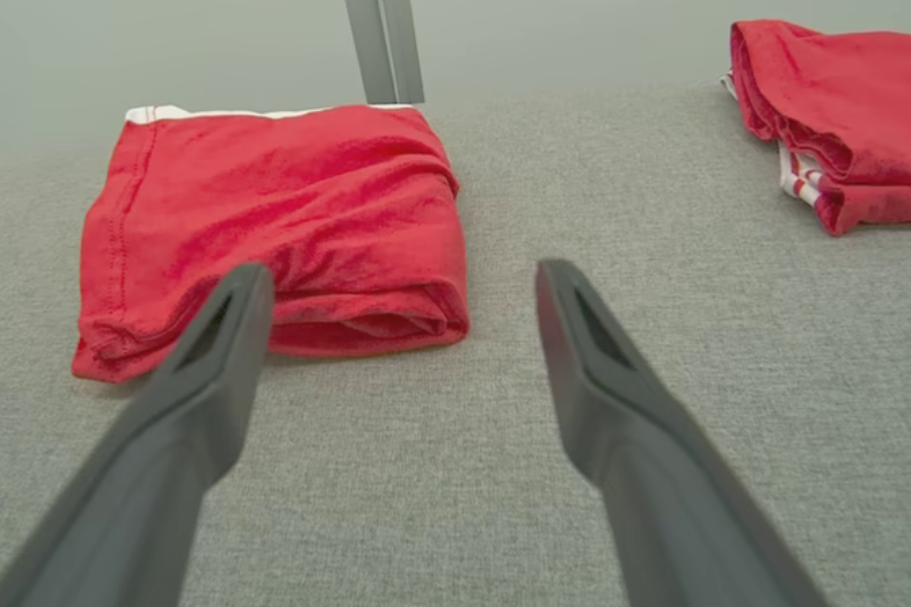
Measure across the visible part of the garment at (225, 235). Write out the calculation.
Real size ≈ 16.3 cm
Opposite edges: (81, 249), (457, 215)
Apparent size = sqrt((457 - 81)^2 + (249 - 215)^2) = 378 px
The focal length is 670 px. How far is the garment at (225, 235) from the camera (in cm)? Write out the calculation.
Distance from the camera = focal length * real size / apparent size = 670 * 16.3 / 378 = 28.9 cm
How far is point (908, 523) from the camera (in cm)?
18.5
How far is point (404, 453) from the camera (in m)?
0.234
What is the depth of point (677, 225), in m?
0.309
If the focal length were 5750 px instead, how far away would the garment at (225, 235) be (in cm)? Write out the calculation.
Distance from the camera = focal length * real size / apparent size = 5750 * 16.3 / 378 = 247.9 cm
